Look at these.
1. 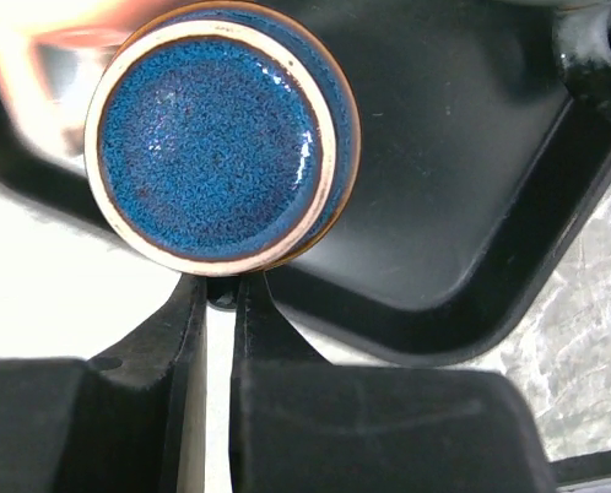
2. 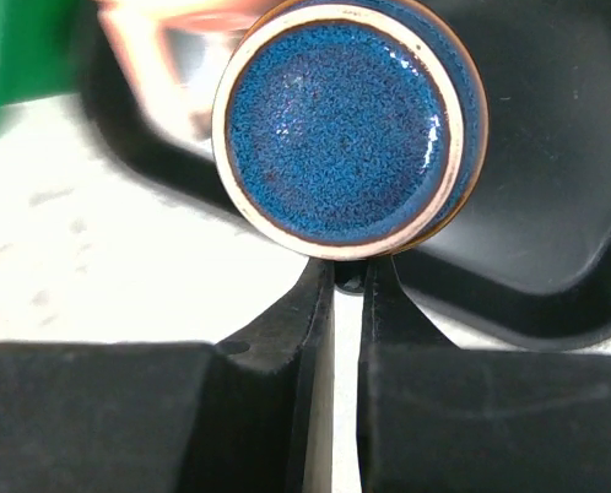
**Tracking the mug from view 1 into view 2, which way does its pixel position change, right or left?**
right

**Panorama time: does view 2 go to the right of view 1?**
no

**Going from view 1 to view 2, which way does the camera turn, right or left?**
left

